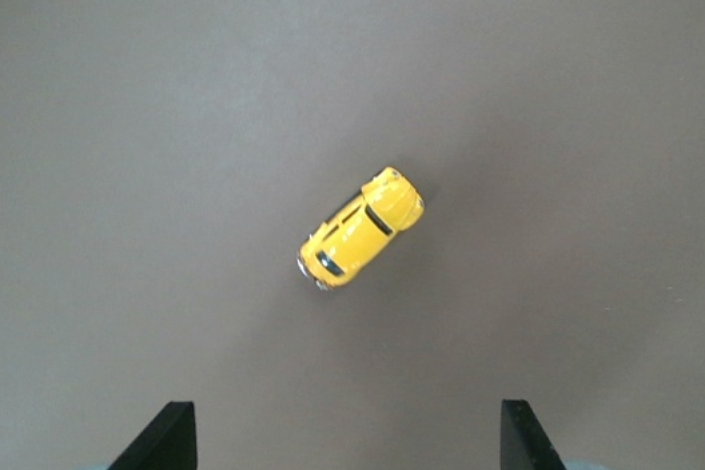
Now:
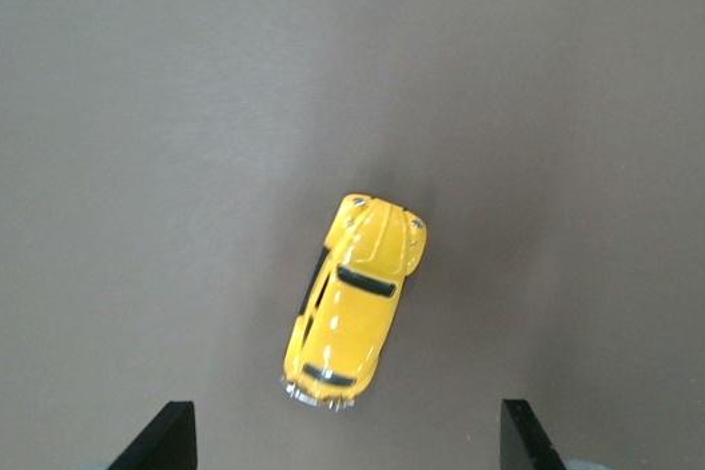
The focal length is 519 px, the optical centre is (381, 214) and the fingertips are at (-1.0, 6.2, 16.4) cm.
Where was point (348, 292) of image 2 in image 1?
[365, 221]
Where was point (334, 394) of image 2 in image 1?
[324, 277]
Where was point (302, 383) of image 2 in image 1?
[308, 262]
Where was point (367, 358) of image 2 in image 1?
[356, 263]
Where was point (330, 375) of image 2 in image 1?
[327, 264]
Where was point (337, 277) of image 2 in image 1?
[364, 210]
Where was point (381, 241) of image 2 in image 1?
[397, 203]
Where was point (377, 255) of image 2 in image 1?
[391, 209]
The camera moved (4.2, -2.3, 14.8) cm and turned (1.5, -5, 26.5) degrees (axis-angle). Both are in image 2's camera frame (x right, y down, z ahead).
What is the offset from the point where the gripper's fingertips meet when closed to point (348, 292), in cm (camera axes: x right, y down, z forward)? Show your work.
Match in image 1: (365, 221)
Lens distortion: small
With the camera's turn undone = (365, 221) rotated by (-1.5, 5, -26.5) degrees = (417, 230)
Disparity in x = 417 - 348 = 69 px
Pixels from centre = 417 - 381 = 36 px
Depth = (focal length * move right - pixels from centre * move ahead) / disparity = (519 * 4.2 - 36 * 14.8) / 69 = (2179.8 - 532.8) / 69 = 1647 / 69 = 23.9 cm
Right of the camera = (x - centre x) * depth / focal length = (348 - 381) * 23.9 / 519 = -1.5 cm
Down from the camera = (y - centre y) * depth / focal length = (292 - 214) * 23.9 / 519 = 3.6 cm
Offset = (right, down, depth) - fingertips = (-1.5, 3.6, 23.9) - (-1.0, 6.2, 16.4) = (-0.5, -2.6, 7.5) cm
Would the fingertips close on that exact spot? no
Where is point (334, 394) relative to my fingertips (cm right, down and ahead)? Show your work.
Match in image 1: (324, 277)
Lens distortion: small
With the camera's turn undone = (324, 277) rotated by (-1.5, 5, -26.5) degrees = (405, 299)
Disparity in y = 299 - 394 = -95 px
Pixels from centre = 299 - 214 = 85 px
Depth = (focal length * move down - pixels from centre * move ahead) / disparity = (519 * (-2.3) - 85 * 14.8) / (-95) = (-1193.7 - 1258) / (-95) = -2451.7 / (-95) = 25.8 cm
Right of the camera = (x - centre x) * depth / focal length = (334 - 381) * 25.8 / 519 = -2.3 cm
Down from the camera = (y - centre y) * depth / focal length = (394 - 214) * 25.8 / 519 = 8.9 cm
Offset = (right, down, depth) - fingertips = (-2.3, 8.9, 25.8) - (-1.0, 6.2, 16.4) = (-1.3, 2.7, 9.4) cm
Would the fingertips close on that exact spot? no
